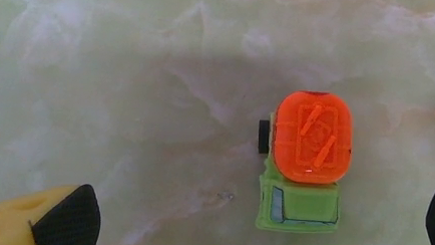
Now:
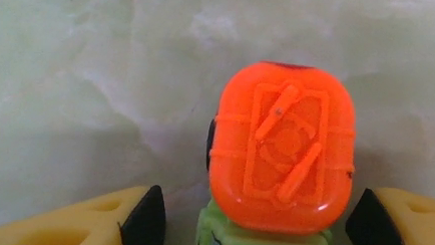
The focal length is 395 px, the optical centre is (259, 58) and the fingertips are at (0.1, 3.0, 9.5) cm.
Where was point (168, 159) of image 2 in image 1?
[228, 126]
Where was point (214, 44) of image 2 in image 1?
[257, 55]
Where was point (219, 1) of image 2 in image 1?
[259, 25]
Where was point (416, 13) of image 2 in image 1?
[388, 39]
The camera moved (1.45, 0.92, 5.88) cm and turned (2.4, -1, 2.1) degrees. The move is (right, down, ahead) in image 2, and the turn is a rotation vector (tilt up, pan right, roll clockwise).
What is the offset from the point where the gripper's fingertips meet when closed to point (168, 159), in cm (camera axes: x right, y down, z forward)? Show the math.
Same point in image 1: (228, 126)
Lens distortion: small
Corrected for the turn = (228, 126) rotated by (-2.4, 1, -2.1) degrees = (238, 144)
Disparity in x = 238 - 168 = 70 px
Pixels from centre = 238 - 259 = -21 px
Depth = (focal length * move right - pixels from centre * move ahead) / disparity = (395 * 1.45 - (-21) * 5.88) / 70 = (572.75 - (-123.48)) / 70 = 696.23 / 70 = 9.9 cm
Right of the camera = (x - centre x) * depth / focal length = (168 - 259) * 9.9 / 395 = -2.3 cm
Down from the camera = (y - centre y) * depth / focal length = (159 - 58) * 9.9 / 395 = 2.5 cm
From the fingertips = (right, down, depth) - fingertips = (-2.3, 2.5, 9.9) - (0.1, 3.0, 9.5) = (-2.4, -0.5, 0.4) cm
Between the fingers? maybe
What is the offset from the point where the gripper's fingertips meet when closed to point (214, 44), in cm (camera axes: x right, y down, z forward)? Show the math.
Same point in image 1: (257, 55)
Lens distortion: small
Corrected for the turn = (257, 55) rotated by (-2.4, 1, -2.1) degrees = (264, 71)
Disparity in x = 264 - 214 = 50 px
Pixels from centre = 264 - 259 = 5 px
Depth = (focal length * move right - pixels from centre * move ahead) / disparity = (395 * 1.45 - 5 * 5.88) / 50 = (572.75 - 29.4) / 50 = 543.35 / 50 = 10.9 cm
Right of the camera = (x - centre x) * depth / focal length = (214 - 259) * 10.9 / 395 = -1.2 cm
Down from the camera = (y - centre y) * depth / focal length = (44 - 58) * 10.9 / 395 = -0.4 cm
From the fingertips = (right, down, depth) - fingertips = (-1.2, -0.4, 10.9) - (0.1, 3.0, 9.5) = (-1.3, -3.4, 1.4) cm
Between the fingers? no
